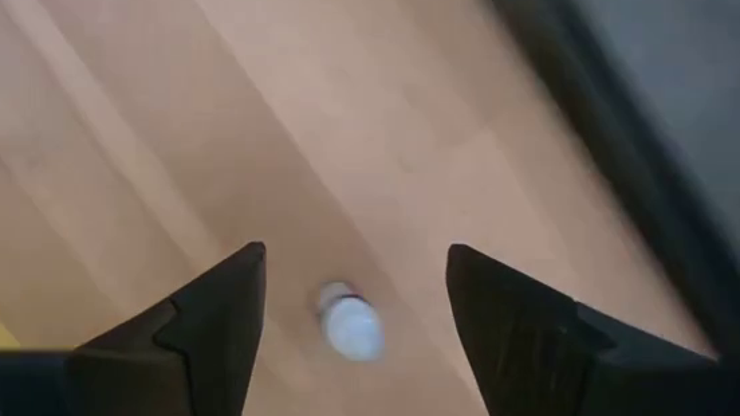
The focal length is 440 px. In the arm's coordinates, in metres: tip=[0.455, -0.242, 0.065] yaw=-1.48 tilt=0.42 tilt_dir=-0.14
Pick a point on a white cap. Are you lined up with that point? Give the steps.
White cap: at (351, 320)
Going straight down, the gripper lands at: (330, 254)
Offset right in the picture ≈ 0.003 m
Offset up in the picture ≈ -0.018 m
Picture right, in the arm's axes = (cos(yaw), sin(yaw)) = (cos(-1.48), sin(-1.48)) = (0.091, -0.996)
Picture up, in the arm's axes = (-sin(yaw), cos(yaw)) = (0.996, 0.091)
Move = offset right × picture right + offset up × picture up = 0.003 × (0.091, -0.996) + (-0.018) × (0.996, 0.091) = (-0.018, -0.005) m
Goal = tip + move = (0.455, -0.242) + (-0.018, -0.005) = (0.437, -0.247) m
Distance to move = √((-0.018)² + (-0.005)²) = 0.019 m
Lined up (within 0.02 m)? 0.019 < 0.02, so yes
